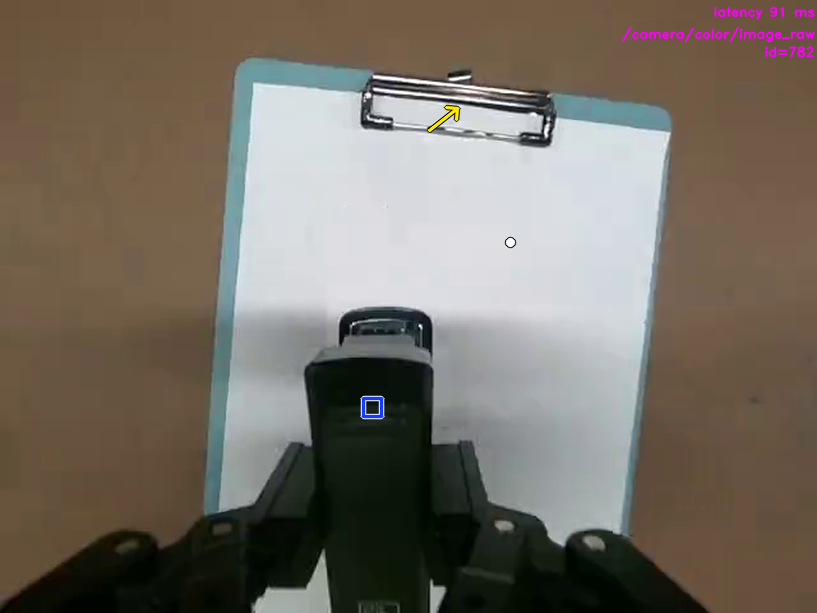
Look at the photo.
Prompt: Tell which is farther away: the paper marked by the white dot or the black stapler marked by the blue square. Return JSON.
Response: {"answer": "paper"}

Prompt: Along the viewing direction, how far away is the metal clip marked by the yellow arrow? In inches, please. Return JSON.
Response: {"answer_in": 10}

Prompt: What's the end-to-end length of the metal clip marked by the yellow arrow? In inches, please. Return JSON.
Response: {"answer_in": 4}

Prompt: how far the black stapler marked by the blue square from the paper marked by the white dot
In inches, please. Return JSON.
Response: {"answer_in": 6}

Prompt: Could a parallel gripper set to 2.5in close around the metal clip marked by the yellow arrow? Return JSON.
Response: {"answer": true}

